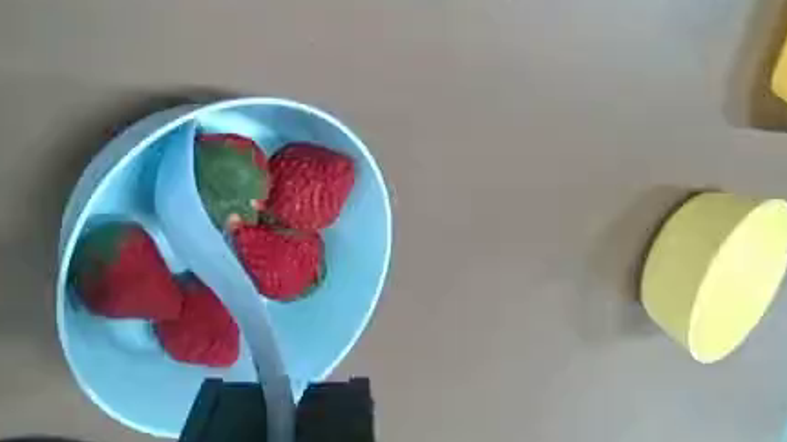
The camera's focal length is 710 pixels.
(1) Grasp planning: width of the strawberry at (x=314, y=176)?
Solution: 1.1 in
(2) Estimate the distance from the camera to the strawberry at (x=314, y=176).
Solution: 9.7 in
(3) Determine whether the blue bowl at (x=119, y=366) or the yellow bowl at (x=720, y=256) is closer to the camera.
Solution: The blue bowl
